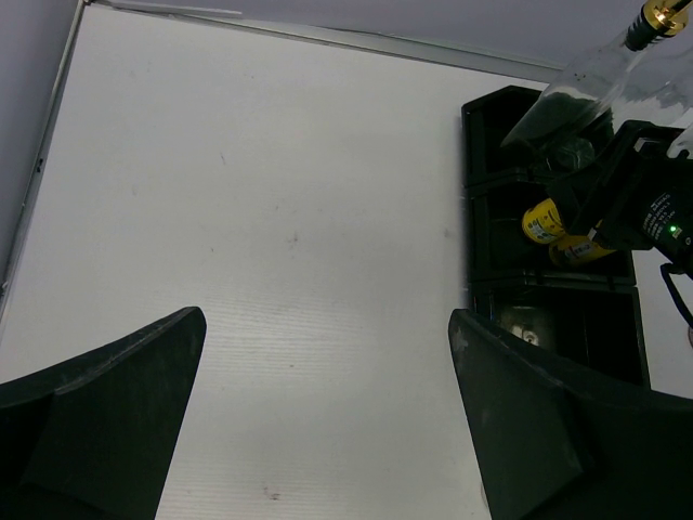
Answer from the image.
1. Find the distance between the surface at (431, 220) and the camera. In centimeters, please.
53.4
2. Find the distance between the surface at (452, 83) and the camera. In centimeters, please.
59.6
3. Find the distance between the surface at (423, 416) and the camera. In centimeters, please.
46.9
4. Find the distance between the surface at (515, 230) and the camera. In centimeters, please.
54.7
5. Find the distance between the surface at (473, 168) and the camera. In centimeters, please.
52.1
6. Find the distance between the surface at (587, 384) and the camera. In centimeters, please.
7.9
